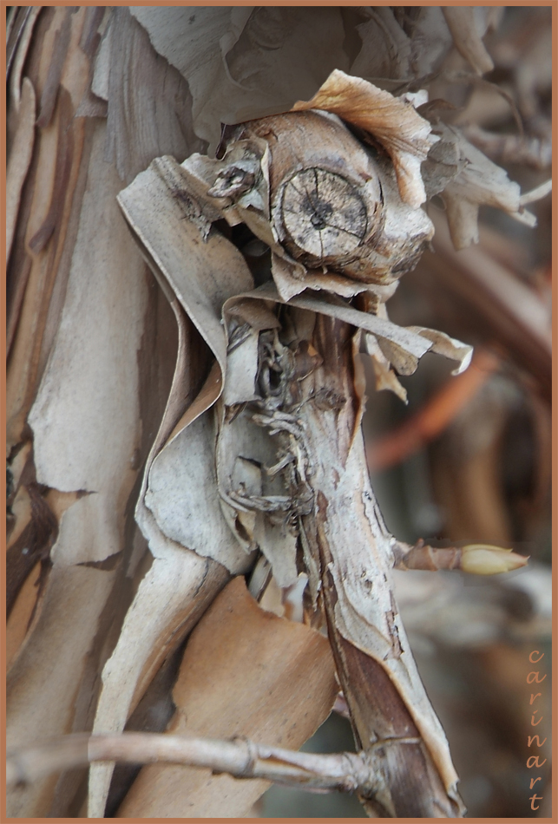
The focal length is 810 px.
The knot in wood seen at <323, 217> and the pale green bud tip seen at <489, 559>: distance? Approx. 66 mm.
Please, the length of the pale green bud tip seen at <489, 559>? Approx. 11 mm.
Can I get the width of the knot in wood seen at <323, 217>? Approx. 15 mm.
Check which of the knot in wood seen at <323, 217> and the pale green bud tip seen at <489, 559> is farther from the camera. The pale green bud tip.
